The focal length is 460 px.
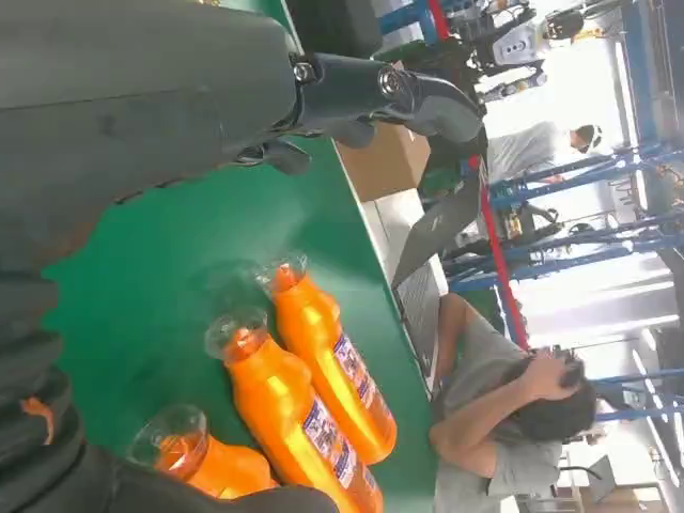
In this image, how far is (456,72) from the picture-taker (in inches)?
62.53

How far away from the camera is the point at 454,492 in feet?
2.770

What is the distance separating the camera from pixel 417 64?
1.558 m

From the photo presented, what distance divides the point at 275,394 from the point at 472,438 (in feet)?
1.823

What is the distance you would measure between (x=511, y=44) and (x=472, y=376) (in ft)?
6.471

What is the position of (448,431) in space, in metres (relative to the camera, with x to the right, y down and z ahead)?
(0.204, 0.334, 0.856)

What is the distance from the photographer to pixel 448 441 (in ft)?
2.780

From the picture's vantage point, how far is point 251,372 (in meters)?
0.417

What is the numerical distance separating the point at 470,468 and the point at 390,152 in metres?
0.606

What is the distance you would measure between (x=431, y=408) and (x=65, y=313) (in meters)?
0.771

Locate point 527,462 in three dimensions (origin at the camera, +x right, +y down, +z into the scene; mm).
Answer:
(359, 398, 851)

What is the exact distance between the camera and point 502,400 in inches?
33.00

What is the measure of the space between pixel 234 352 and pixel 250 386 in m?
0.034

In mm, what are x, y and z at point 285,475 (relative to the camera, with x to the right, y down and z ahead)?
(-53, 208, 439)

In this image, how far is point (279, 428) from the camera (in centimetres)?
42.1

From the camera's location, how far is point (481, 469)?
833 mm

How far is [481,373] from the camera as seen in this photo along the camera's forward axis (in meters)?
0.973
